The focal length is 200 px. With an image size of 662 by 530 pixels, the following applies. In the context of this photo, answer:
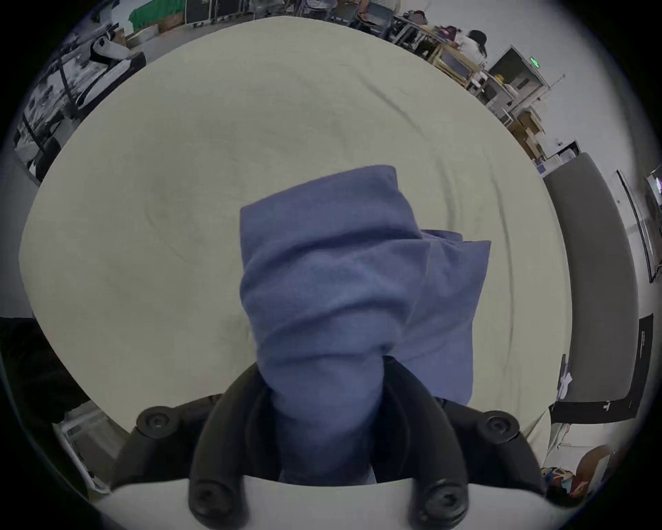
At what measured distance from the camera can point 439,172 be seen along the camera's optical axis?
0.754ft

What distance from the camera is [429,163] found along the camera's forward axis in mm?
228

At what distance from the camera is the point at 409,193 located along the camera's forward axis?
8.19 inches

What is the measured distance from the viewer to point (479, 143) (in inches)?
13.05

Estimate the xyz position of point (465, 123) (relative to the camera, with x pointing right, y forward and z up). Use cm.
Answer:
(35.2, 34.4, 37.5)

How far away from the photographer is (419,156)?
225 millimetres

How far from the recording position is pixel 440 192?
219 mm

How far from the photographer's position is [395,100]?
0.847ft

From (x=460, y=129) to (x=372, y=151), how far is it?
31.7cm

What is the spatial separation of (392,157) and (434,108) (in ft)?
0.93

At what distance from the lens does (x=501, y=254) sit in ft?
0.78

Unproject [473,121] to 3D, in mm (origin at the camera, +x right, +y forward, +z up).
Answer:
(434, 383, 441)

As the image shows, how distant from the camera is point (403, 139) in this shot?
226 millimetres

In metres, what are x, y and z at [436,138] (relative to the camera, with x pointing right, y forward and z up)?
(0.179, 0.257, 0.217)

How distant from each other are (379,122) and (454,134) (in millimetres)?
211

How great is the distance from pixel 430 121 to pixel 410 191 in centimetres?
21.7
